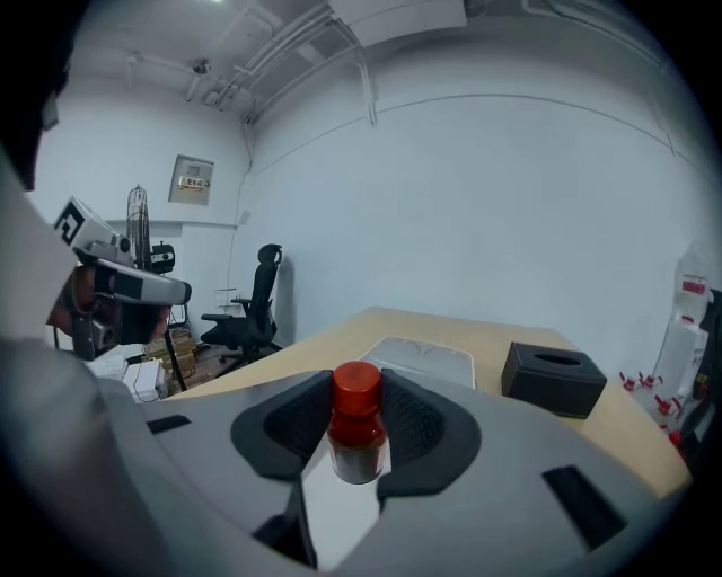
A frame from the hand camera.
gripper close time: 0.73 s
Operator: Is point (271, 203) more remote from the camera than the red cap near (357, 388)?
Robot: Yes.
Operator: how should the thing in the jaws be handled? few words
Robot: Keep it upright, grip gently.
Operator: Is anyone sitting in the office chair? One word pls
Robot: No
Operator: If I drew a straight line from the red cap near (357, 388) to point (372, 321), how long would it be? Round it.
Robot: About 27 inches apart.
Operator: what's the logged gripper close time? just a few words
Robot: 0.73 s
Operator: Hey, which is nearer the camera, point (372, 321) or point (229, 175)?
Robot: Point (372, 321) is nearer.
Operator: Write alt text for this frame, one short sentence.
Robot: Fisheye view of a gripper holding a small bottle near a table in a white-walled room.
